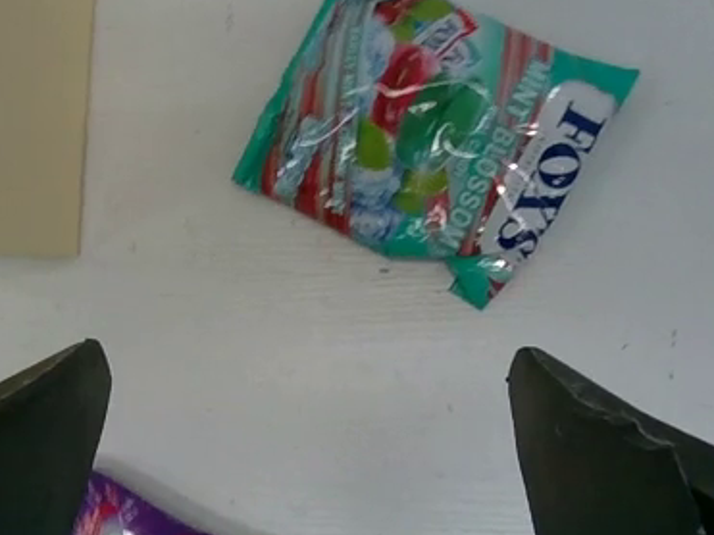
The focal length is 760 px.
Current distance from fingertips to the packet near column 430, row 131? 22.3 cm.
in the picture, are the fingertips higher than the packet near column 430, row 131 No.
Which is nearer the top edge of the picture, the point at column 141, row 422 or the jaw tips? The jaw tips.
